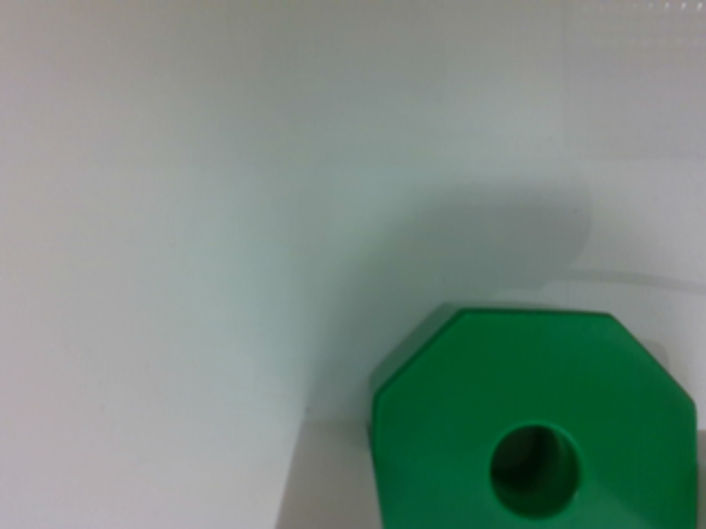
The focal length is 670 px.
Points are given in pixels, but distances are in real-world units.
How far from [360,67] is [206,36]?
0.034 m

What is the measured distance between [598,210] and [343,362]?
6.5 cm

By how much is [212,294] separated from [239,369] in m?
0.017

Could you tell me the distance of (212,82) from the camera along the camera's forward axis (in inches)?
5.79

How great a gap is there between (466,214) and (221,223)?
5.4 centimetres

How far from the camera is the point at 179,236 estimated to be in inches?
5.79

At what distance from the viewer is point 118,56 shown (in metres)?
0.147

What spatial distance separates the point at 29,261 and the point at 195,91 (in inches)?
2.00

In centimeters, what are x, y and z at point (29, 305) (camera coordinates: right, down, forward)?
(-7.0, 0.9, 14.6)

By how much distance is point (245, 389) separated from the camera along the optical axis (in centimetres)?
14.7

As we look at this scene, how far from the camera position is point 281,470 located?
0.484 ft

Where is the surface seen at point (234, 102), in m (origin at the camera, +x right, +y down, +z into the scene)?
(-0.026, -0.035, 0.147)

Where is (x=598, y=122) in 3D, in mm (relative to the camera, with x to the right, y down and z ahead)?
(53, -31, 149)

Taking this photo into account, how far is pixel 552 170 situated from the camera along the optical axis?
0.488ft

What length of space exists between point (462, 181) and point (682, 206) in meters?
0.049

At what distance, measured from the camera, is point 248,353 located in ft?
0.483

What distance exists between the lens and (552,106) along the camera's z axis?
5.86 inches

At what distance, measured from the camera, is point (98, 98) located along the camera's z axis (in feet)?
0.481
